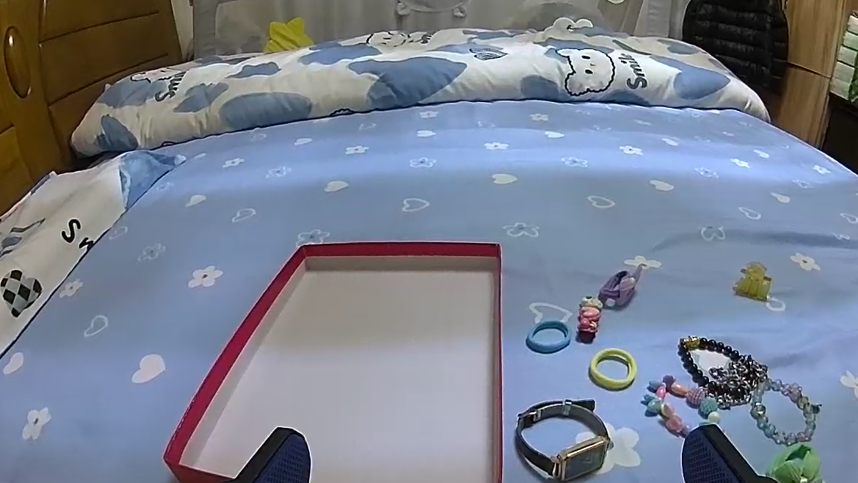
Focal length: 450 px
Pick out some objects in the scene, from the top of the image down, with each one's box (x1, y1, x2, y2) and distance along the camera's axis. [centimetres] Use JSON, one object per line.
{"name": "white and blue blanket", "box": [72, 18, 768, 156], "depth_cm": 95.4}
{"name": "yellow figurine", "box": [733, 262, 772, 302], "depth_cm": 42.3}
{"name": "purple hair clip", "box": [598, 266, 641, 308], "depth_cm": 40.6}
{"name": "pink figurine", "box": [577, 297, 603, 342], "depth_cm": 38.3}
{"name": "black beaded bracelet", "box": [679, 336, 767, 409], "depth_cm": 32.4}
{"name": "colorful beaded bracelet", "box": [642, 375, 686, 434], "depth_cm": 30.0}
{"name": "black strap wristwatch", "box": [515, 399, 612, 482], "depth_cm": 25.4}

